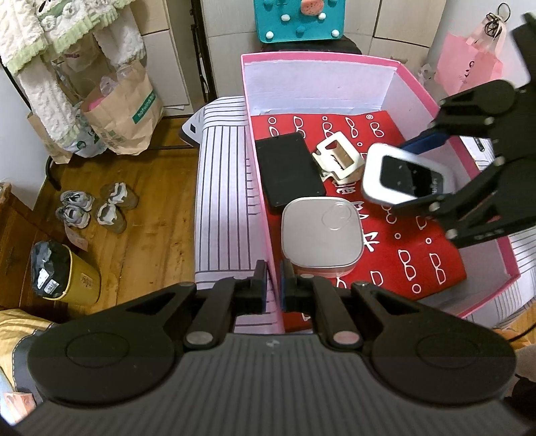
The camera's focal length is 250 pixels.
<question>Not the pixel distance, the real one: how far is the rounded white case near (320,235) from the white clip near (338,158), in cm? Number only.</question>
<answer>10.0</answer>
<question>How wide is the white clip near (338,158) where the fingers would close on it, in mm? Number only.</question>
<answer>59</answer>
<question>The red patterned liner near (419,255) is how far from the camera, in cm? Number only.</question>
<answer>22.1</answer>
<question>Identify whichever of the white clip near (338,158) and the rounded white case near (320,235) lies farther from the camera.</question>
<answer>white clip</answer>
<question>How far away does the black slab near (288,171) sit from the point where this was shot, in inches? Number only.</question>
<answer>10.3</answer>
